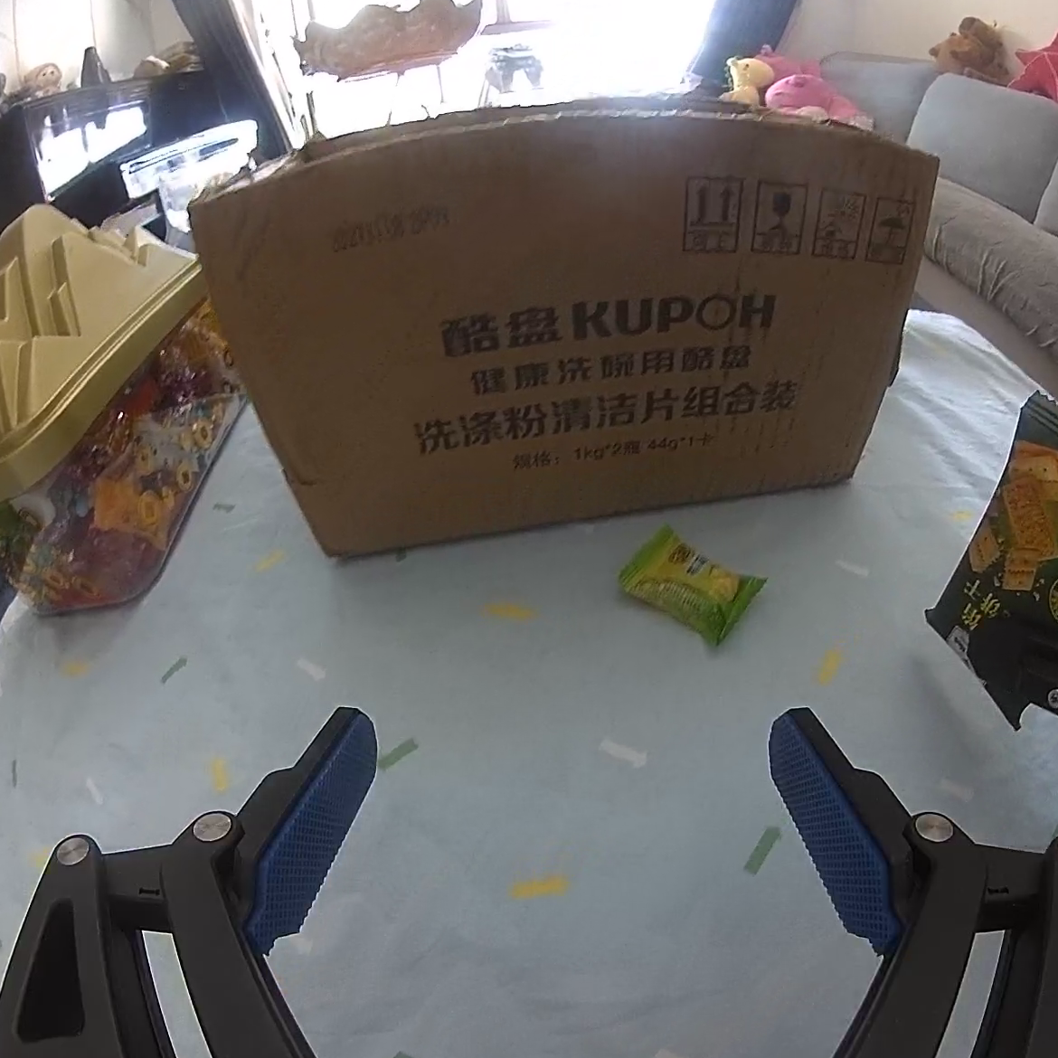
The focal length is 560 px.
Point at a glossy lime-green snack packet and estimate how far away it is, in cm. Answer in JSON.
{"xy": [691, 586], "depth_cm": 18.1}
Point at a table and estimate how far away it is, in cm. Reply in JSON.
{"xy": [580, 852], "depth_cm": 14.1}
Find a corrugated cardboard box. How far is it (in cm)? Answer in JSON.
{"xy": [570, 328], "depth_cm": 15.4}
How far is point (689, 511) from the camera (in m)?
0.222
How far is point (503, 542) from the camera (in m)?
0.217
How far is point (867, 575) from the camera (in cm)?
19.6
